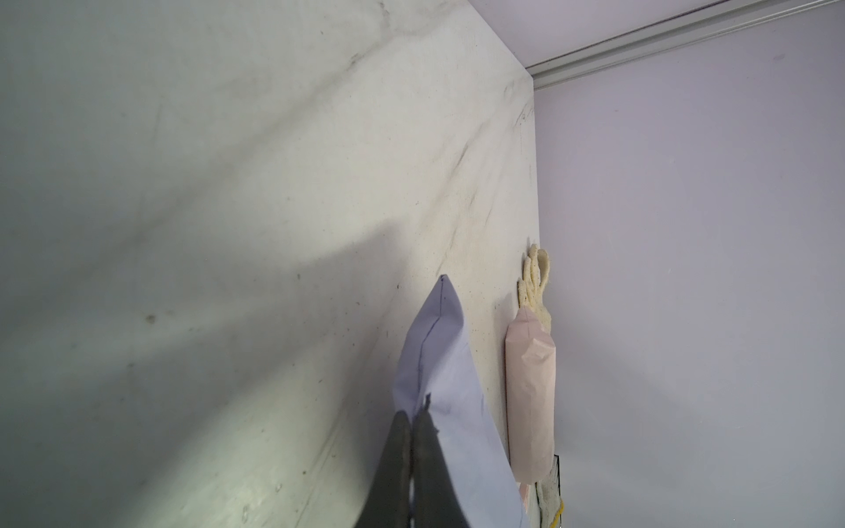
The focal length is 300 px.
Query: Can you tell whether the pink sleeve is broader than 0.03m? Write 1 for yes and 0 for no.
Result: 1
Query: what is distance of the pink sleeve to the camera
Use metres. Round it.
Result: around 0.30m
